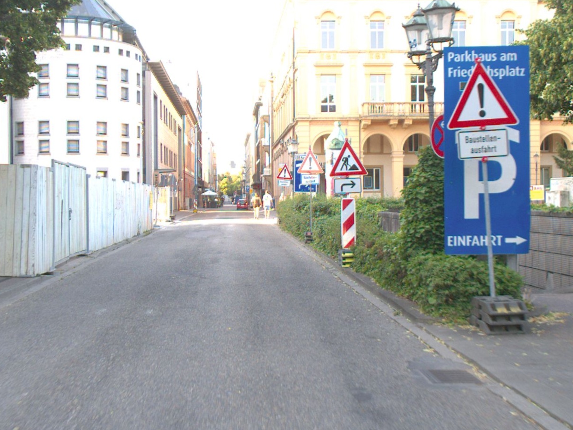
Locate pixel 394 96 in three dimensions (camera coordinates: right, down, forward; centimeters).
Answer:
(844, -886, 6008)

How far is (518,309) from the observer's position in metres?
8.66

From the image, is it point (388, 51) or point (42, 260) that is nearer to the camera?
point (42, 260)

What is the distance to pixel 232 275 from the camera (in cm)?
1464

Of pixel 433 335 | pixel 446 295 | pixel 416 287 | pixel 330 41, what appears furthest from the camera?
pixel 330 41

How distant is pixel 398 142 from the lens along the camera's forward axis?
60.1m

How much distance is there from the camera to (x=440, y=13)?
10585 millimetres

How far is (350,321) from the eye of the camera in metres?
9.63

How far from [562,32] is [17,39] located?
15293mm

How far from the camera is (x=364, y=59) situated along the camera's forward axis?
196 ft

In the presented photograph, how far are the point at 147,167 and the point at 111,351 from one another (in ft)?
171

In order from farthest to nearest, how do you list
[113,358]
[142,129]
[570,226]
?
[142,129]
[570,226]
[113,358]

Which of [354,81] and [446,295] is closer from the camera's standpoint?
[446,295]

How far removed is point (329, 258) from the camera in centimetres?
1865

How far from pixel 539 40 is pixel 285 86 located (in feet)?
161

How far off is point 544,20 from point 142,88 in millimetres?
37323

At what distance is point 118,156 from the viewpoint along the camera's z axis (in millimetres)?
51865

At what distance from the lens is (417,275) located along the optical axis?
1053cm

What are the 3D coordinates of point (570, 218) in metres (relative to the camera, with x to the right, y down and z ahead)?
(6.06, 0.05, 16.64)

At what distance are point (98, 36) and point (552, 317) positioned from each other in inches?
1892

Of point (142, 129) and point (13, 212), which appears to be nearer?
point (13, 212)

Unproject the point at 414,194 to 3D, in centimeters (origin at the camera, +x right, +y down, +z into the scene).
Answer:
(189, -29, 1134)

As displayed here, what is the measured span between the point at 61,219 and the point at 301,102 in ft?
145
